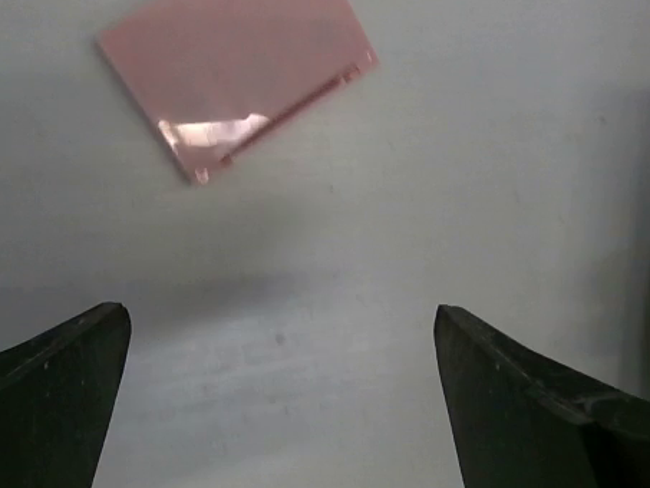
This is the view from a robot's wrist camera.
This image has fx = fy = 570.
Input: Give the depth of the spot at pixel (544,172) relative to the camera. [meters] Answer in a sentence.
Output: The estimated depth of the spot at pixel (544,172) from the camera is 0.228 meters.
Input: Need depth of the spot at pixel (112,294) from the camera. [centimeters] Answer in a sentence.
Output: The spot at pixel (112,294) is at a depth of 17.3 centimeters.
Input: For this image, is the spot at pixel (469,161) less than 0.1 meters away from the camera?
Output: No.
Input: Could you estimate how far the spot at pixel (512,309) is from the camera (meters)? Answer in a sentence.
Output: Measured from the camera, the spot at pixel (512,309) is 0.233 meters away.
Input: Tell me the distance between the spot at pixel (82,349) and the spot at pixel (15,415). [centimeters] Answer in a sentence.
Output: The actual distance between the spot at pixel (82,349) and the spot at pixel (15,415) is close to 2.8 centimeters.
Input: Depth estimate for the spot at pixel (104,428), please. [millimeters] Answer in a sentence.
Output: The distance between the lens and the spot at pixel (104,428) is 131 millimeters.
